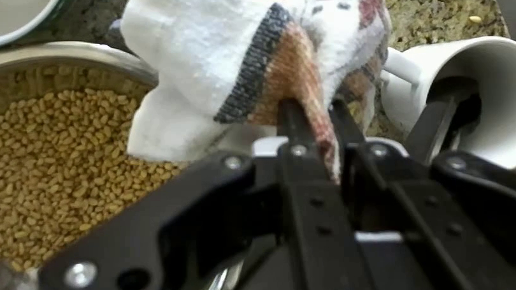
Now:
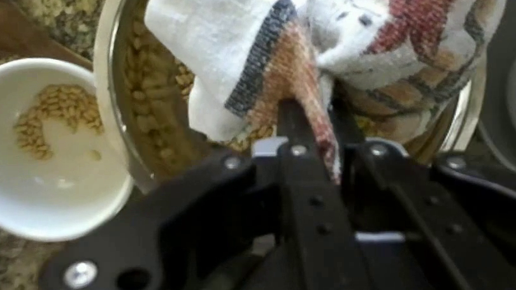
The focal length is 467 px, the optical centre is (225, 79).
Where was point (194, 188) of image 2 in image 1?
on the gripper
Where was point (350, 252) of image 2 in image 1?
on the gripper
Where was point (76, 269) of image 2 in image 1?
on the gripper
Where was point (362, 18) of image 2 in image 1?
moved
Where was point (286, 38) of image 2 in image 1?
moved
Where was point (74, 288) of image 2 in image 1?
on the gripper
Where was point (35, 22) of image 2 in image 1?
out of view
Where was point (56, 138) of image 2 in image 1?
out of view
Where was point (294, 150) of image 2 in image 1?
on the gripper
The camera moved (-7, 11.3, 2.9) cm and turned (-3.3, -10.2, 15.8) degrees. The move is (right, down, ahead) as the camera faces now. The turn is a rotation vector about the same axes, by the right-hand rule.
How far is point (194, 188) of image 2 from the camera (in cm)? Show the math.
Same point in image 1: it moves with the camera, so can't triangulate
Depth ≈ 10.8 cm
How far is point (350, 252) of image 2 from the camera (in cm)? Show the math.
Same point in image 1: it moves with the camera, so can't triangulate
Depth ≈ 8.2 cm
